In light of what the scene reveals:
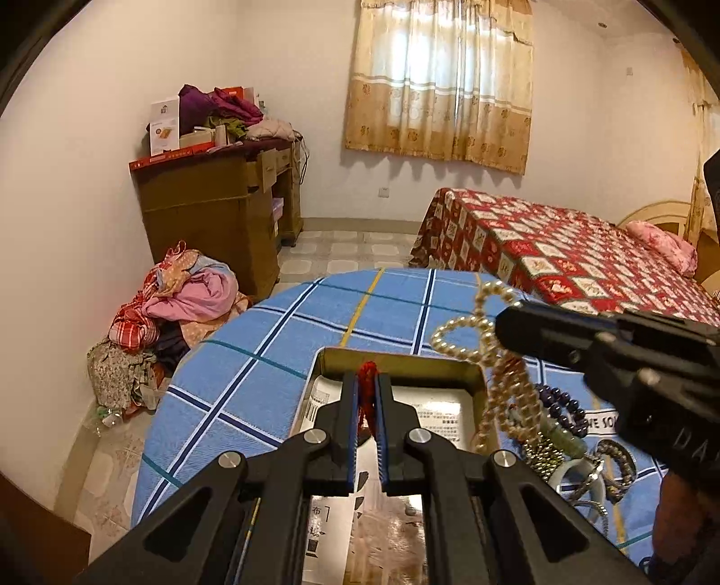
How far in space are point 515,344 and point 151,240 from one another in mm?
1438

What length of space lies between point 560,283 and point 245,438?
61.8 centimetres

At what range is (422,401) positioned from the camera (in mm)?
244

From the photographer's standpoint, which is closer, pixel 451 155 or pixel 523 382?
pixel 523 382

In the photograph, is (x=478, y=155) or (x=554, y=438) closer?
(x=554, y=438)

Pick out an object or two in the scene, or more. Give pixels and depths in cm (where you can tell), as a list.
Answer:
- shallow brass-coloured metal tray (401,363): 24.2 cm
- red cord bracelet (367,383)
- pale bangle (572,473)
- white label (603,421)
- blue plaid-covered table (252,383): 24.5 cm
- cream pearl necklace (488,360)

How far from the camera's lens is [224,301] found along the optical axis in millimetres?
987

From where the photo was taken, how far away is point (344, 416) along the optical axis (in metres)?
0.088

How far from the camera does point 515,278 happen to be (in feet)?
2.044

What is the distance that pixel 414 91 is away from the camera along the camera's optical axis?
151.2 centimetres

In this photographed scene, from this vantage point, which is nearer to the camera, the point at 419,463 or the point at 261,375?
the point at 419,463

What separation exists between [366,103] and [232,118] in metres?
1.011

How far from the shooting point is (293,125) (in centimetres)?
169.2

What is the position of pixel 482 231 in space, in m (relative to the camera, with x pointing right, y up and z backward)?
(0.379, 0.250, -0.803)

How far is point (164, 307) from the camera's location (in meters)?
0.851

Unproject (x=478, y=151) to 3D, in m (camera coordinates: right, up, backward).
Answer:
(0.883, 1.214, -1.738)

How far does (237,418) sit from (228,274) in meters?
0.981

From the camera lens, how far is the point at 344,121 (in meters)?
1.705
